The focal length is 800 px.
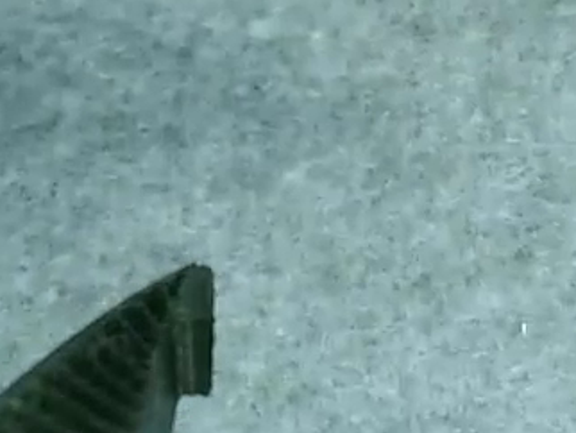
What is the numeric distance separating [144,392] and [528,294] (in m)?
0.105

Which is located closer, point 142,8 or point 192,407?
point 142,8

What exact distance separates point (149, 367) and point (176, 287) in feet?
0.053

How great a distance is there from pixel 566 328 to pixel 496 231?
0.089ft

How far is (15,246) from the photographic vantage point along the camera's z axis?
17.6cm

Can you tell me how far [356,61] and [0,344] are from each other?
99mm

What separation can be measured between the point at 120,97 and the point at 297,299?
0.058 metres

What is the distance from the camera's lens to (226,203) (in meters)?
0.174

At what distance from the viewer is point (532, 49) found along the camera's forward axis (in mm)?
166

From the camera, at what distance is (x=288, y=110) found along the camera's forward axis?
0.550 feet

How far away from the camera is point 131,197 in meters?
0.173

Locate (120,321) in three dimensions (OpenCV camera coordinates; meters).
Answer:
(-0.023, 0.014, 0.110)

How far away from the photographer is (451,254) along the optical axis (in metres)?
0.178

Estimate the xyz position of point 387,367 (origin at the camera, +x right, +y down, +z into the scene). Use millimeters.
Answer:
(22, 33, 184)

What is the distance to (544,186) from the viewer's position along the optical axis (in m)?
0.173

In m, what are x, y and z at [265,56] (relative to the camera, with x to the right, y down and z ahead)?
(-0.005, -0.033, 0.164)

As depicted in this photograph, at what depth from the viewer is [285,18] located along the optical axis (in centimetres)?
16.3

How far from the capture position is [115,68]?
165 mm

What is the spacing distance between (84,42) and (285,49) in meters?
0.042
